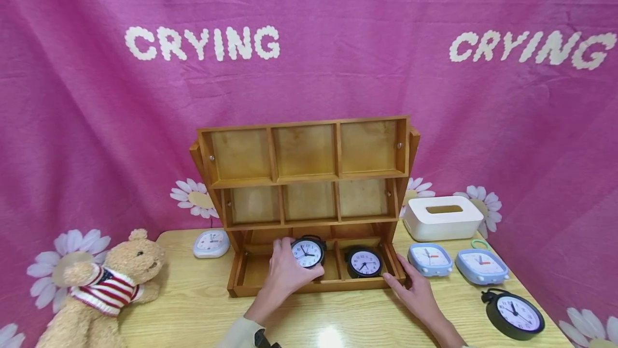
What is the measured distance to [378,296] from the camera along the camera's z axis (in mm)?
579

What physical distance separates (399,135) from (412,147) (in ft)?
0.14

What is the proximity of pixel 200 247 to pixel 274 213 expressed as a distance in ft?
0.92

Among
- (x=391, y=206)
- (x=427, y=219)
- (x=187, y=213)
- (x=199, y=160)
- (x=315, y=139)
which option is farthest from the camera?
(x=187, y=213)

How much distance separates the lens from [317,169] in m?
0.52

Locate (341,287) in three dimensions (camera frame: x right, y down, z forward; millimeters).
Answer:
(86, 299, 574)

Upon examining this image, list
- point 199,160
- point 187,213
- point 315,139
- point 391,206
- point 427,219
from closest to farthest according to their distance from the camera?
point 199,160 < point 315,139 < point 391,206 < point 427,219 < point 187,213

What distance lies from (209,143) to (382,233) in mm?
503

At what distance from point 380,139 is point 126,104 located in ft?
1.81

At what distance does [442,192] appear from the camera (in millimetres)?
751

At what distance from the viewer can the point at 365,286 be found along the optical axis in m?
0.58

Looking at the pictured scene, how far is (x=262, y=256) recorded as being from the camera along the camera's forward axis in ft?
2.24

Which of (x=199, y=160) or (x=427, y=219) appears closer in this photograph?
(x=199, y=160)

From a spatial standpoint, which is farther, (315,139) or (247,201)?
(247,201)

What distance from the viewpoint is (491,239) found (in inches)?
26.31

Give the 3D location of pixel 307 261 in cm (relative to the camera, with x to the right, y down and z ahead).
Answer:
(0.5, 22.2, 55.7)

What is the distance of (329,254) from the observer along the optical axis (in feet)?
2.24

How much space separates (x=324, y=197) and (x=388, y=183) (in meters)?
0.16

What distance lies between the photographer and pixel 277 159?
0.51 m

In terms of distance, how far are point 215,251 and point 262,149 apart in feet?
1.27

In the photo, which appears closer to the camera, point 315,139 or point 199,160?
point 199,160

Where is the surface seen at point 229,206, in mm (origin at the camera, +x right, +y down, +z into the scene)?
(-177, 83, 565)

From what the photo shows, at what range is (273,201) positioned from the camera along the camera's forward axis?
59.1cm
